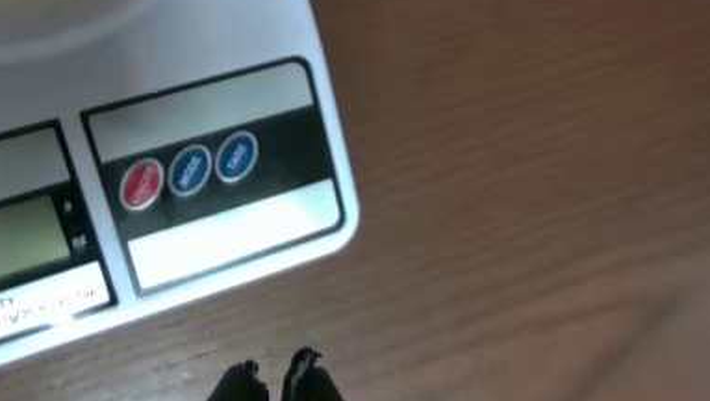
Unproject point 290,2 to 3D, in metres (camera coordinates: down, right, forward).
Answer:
(-0.059, -0.020, 0.177)

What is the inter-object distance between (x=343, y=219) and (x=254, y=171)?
0.033 meters

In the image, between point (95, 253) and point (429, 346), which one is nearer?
point (95, 253)

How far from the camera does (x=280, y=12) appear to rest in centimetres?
17.6

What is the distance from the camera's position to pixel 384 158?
21.3cm

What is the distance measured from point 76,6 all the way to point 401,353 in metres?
0.153

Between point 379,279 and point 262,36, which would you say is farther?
point 379,279

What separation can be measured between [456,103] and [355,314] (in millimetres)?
84

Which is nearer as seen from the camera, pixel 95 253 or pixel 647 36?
pixel 95 253

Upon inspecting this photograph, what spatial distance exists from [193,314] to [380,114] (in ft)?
0.304

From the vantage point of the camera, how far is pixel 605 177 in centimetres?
24.6

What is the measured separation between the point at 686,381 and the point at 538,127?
0.406ft

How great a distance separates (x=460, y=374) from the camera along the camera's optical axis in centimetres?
22.5

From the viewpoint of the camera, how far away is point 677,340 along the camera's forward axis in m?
0.260

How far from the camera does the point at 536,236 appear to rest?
0.235 meters

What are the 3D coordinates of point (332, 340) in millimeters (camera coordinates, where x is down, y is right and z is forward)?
(48, -8, 207)

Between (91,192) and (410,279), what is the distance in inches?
4.42

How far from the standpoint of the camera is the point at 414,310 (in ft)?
0.715

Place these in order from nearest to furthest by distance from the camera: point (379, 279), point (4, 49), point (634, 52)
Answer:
point (4, 49) < point (379, 279) < point (634, 52)

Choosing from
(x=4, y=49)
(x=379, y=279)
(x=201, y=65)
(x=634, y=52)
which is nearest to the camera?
(x=4, y=49)

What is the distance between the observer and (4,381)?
0.559 ft

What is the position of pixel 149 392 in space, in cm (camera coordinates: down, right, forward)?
(6.1, -6.6, 18.6)

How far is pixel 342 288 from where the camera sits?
0.683ft
